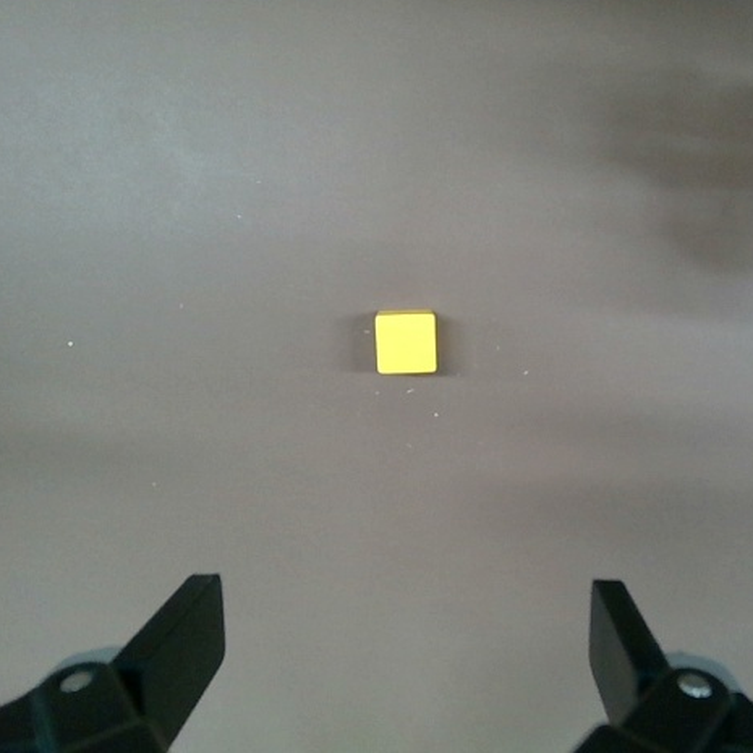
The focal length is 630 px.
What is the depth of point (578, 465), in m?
0.608
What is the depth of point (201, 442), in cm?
58.4
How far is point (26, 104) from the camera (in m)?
0.527
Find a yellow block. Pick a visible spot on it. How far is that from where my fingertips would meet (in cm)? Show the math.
Where the fingertips would meet: pixel (412, 595), depth ~ 16.4 cm
Yellow block: pixel (405, 332), depth ~ 52.9 cm
Forward = object depth - fingertip depth = 52.9 - 16.4 = 36.5 cm
Right of the fingertips ~ -3.0 cm
Down from the fingertips ~ -8.8 cm
Straight-line distance = sqrt(forward**2 + right**2 + down**2) = sqrt(36.5**2 + (-3.0)**2 + (-8.8)**2) = 37.7 cm
